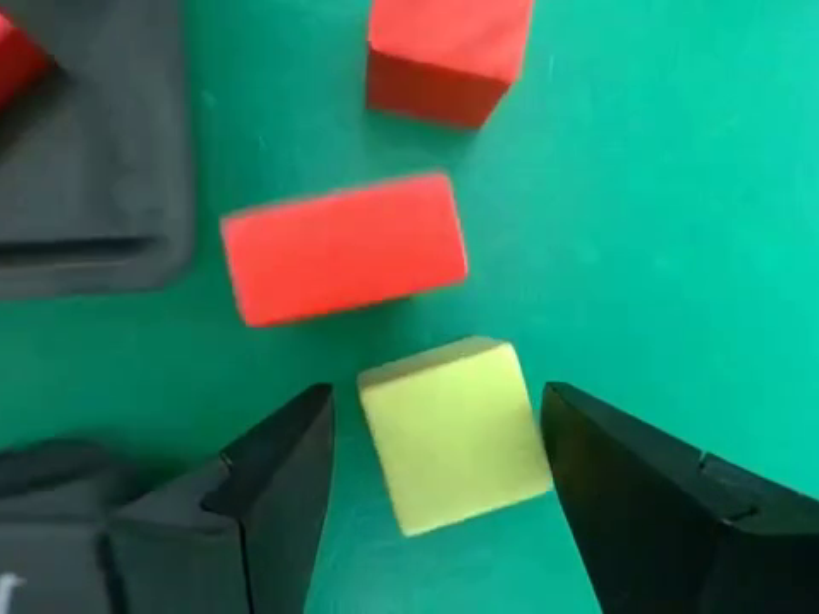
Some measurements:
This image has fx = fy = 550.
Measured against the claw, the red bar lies left.
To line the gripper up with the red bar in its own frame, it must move four centimetres up.
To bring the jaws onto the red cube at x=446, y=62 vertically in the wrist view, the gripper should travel six centimetres up.
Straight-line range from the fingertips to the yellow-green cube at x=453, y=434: one centimetre.
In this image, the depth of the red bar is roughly seven centimetres.
